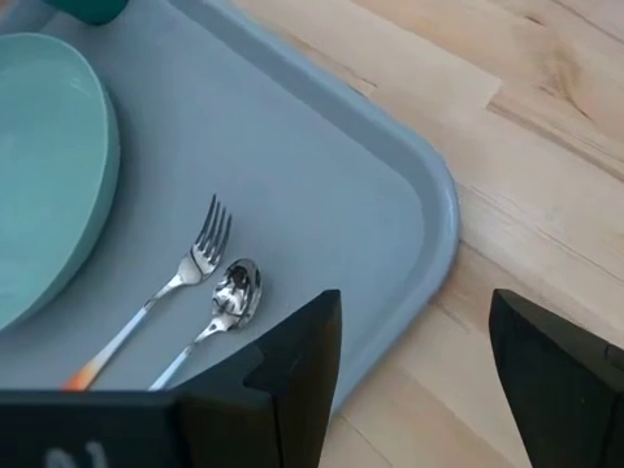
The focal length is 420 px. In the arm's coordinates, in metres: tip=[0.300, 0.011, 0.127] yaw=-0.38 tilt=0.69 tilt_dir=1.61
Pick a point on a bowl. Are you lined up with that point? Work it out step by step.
Bowl: at (38, 151)
Spot straight below the gripper: (475, 328)
Error right in the picture ~ -0.378 m
Error up in the picture ~ 0.161 m
Picture right, in the arm's axes = (cos(yaw), sin(yaw)) = (cos(-0.38), sin(-0.38)) = (0.929, -0.371)
Picture up, in the arm's axes = (-sin(yaw), cos(yaw)) = (0.371, 0.929)
Move = error right * picture right + error up * picture up = -0.378 * (0.929, -0.371) + 0.161 * (0.371, 0.929) = (-0.291, 0.290) m
Goal = tip + move = (0.300, 0.011) + (-0.291, 0.290) = (0.009, 0.301) m
Distance to move = sqrt((-0.291)**2 + 0.290**2) = 0.411 m
Lined up (within 0.02 m)? 0.411 >= 0.02, so no
